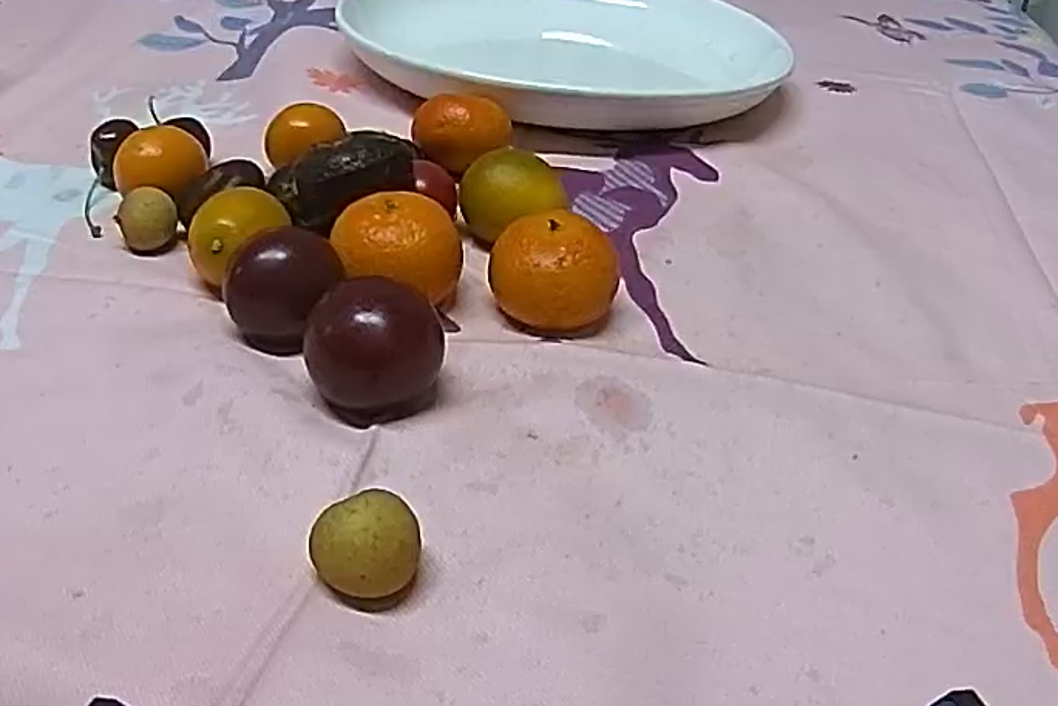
To push the small yellowish-tan round fruit at (x=365, y=546) away from the smaller orange fruit at (x=553, y=268), should I put my hand on the left or right side of the small yellowish-tan round fruit at (x=365, y=546), as seen from the camera?
Answer: right
To tow the small yellowish-tan round fruit at (x=365, y=546) over to the smaller orange fruit at (x=553, y=268), which way should the robot drag it, right or left?
Answer: right
Which of the smaller orange fruit at (x=553, y=268) or the small yellowish-tan round fruit at (x=365, y=546) sits with a smaller gap to the image's lower border?
Answer: the small yellowish-tan round fruit
